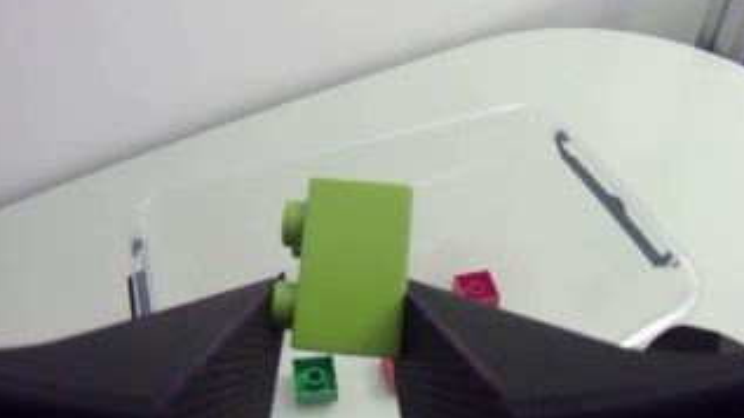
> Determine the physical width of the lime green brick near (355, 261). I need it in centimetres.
2.0 cm.
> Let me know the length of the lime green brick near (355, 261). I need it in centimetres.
3.2 cm.
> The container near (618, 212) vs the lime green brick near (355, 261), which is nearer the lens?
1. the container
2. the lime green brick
2
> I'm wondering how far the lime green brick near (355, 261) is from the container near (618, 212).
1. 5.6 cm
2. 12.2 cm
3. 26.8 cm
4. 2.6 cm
3
